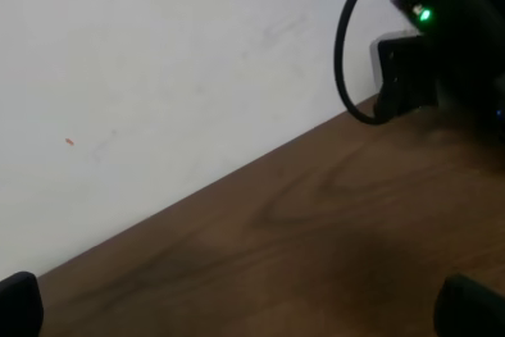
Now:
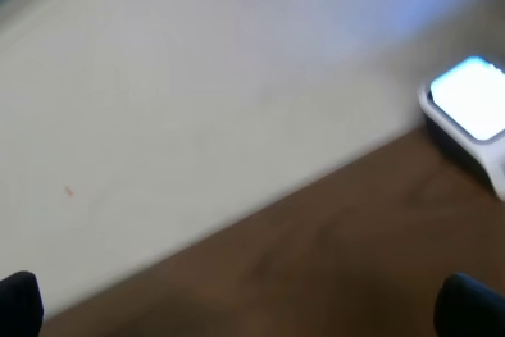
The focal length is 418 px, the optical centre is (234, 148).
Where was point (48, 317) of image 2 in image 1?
[59, 268]
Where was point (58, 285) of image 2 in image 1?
[65, 236]
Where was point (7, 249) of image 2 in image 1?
[15, 203]
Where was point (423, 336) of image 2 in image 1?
[422, 278]
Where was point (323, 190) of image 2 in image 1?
[326, 140]
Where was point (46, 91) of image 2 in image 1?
[43, 43]
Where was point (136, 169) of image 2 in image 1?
[138, 122]
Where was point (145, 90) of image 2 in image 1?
[143, 39]
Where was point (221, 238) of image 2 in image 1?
[224, 190]
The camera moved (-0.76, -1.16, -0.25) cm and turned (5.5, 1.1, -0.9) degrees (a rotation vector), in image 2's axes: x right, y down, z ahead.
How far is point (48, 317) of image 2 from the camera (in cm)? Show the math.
Match in image 1: (59, 268)
Lens distortion: small
With the camera's turn undone = (59, 268) rotated by (-5.5, -1.1, 0.9) degrees = (41, 311)
Parallax in x = 41 − 48 = -7 px, too small to triangulate
Depth ≈ 63.6 cm
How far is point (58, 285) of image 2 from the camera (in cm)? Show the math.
Match in image 1: (65, 236)
Lens distortion: small
With the camera's turn undone = (65, 236) rotated by (-5.5, -1.1, 0.9) degrees = (49, 277)
Parallax in x = 49 − 58 = -9 px, too small to triangulate
Depth ≈ 60.6 cm
